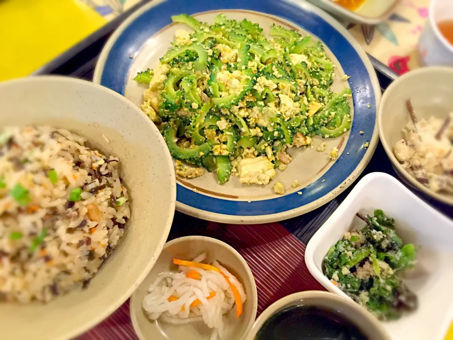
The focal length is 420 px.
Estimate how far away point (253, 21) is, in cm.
38.2
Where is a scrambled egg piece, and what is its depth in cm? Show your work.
Location: (255, 171)
Endpoints: (238, 171), (274, 170)
Span in the image = sqrt((274 - 238)^2 + (171 - 170)^2) = 36 px
Real span ≈ 2.8 cm
Depth = focal length * real span / span in the image = 420 * 2.8 / 36 = 32.7 cm
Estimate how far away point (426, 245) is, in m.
0.286
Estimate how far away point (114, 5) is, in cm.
37.9
